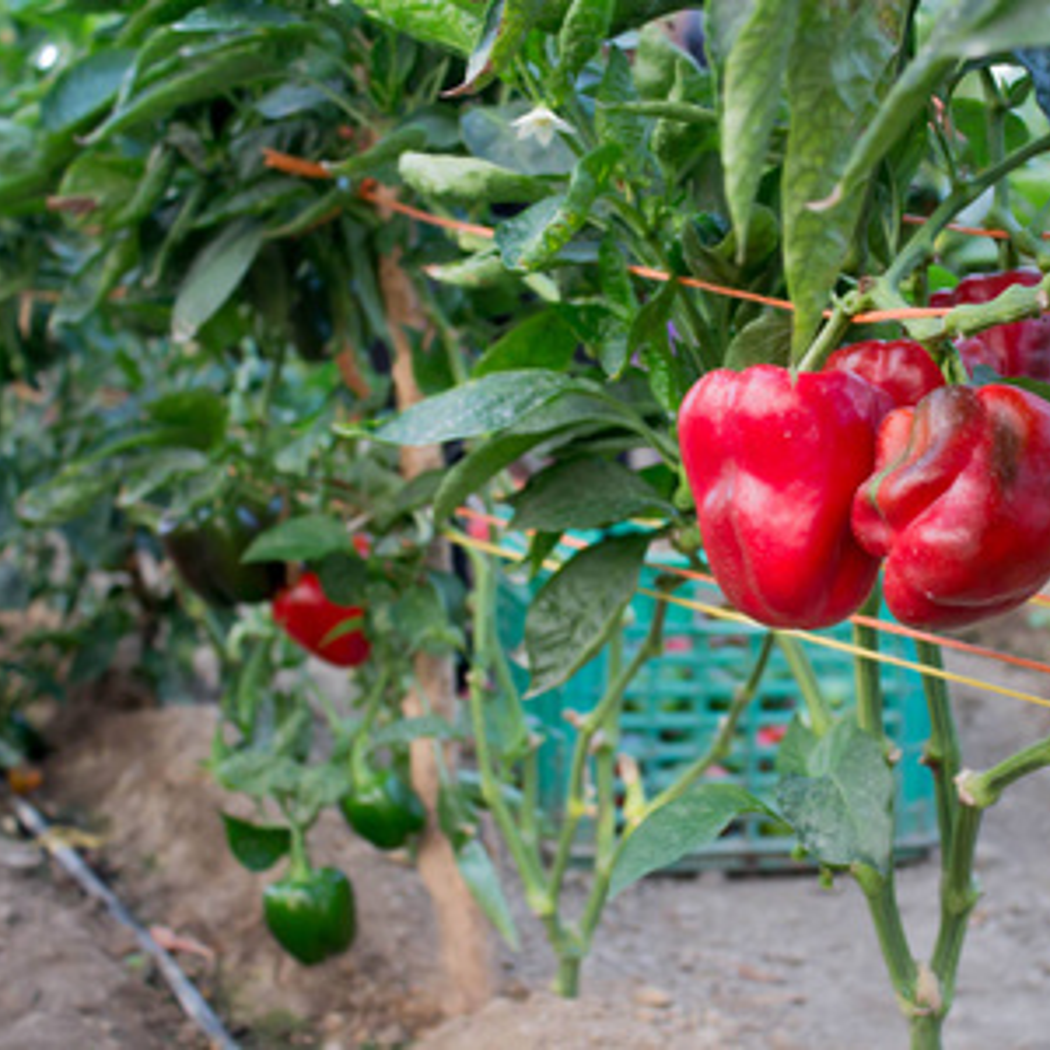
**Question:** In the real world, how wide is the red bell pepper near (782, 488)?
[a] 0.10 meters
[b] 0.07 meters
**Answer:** b

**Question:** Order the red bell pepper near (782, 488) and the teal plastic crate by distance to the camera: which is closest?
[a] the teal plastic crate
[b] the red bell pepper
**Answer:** b

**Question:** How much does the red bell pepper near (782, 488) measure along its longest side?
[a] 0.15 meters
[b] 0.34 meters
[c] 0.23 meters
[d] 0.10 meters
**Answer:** d

